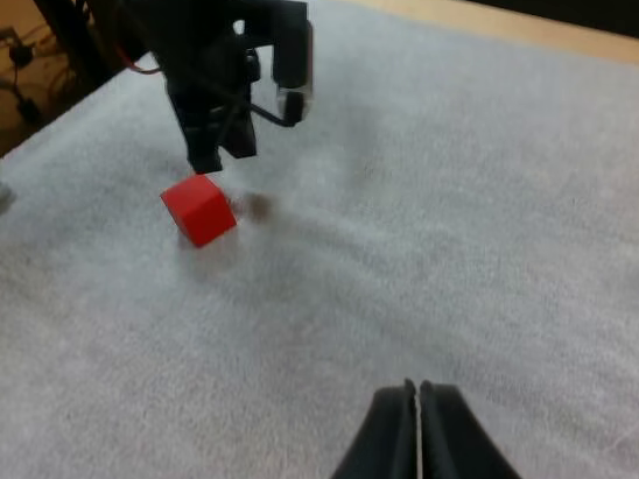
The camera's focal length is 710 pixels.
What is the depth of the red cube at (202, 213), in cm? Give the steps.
Actual span ≈ 5.3 cm
Edge pixels: (184, 181), (216, 236)
Apparent span = √((216 - 184)² + (236 - 181)²) = 64 px
Distance = focal length · actual span / apparent span = 710 · 5.3 / 64 = 58.8 cm
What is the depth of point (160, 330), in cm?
53.5
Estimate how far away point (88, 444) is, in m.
0.480
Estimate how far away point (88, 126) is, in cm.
73.3
